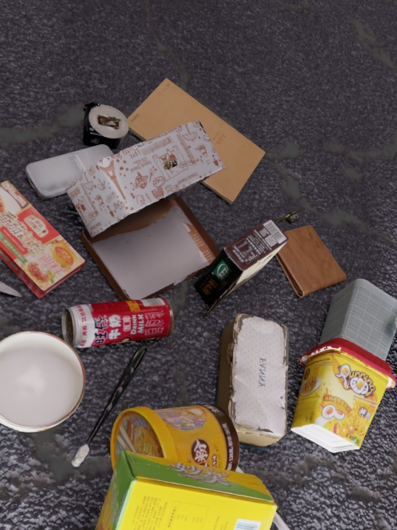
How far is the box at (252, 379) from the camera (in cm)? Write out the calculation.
Edges: (251, 315), (251, 444)
Real span across the line of sight ≈ 17.4 cm
Span in pixels = 444 - 315 = 129 px
Focal length ≈ 680 px
Depth = focal length × real span / span in pixels = 680 × 17.4 / 129 = 91.7 cm
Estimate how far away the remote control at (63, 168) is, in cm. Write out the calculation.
Edges: (27, 177), (112, 153)
Real span across the line of sight ≈ 12.7 cm
Span in pixels = √((112 - 27)² + (177 - 153)²) = 88 px
Depth = focal length × real span / span in pixels = 680 × 12.7 / 88 = 98.1 cm
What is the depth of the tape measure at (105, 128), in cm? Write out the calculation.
Edges: (109, 105), (109, 148)
Real span across the line of sight ≈ 6.4 cm
Span in pixels = 148 - 105 = 43 px
Depth = focal length × real span / span in pixels = 680 × 6.4 / 43 = 101.2 cm
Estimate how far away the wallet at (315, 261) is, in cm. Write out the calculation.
Edges: (290, 230), (323, 288)
Real span across the line of sight ≈ 10.8 cm
Span in pixels = √((323 - 290)² + (288 - 230)²) = 67 px
Depth = focal length × real span / span in pixels = 680 × 10.8 / 67 = 109.6 cm
